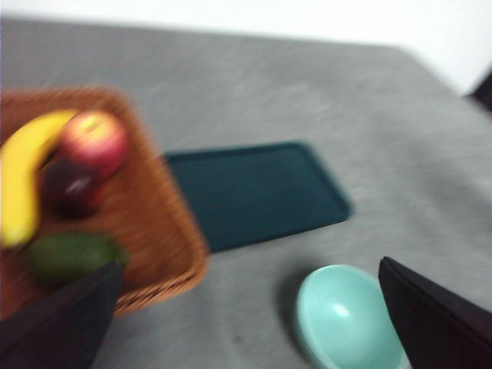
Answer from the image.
The TCP reaches the teal bowl located at column 346, row 319 after a tool-frame translation of 10.7 cm to the right, 21.3 cm down and 21.6 cm forward.
The lateral correction needed for the basket located at column 176, row 231 is to the left.
The forward offset of the basket located at column 176, row 231 from the gripper's fingertips along the gripper's pointing direction is 21.6 cm.
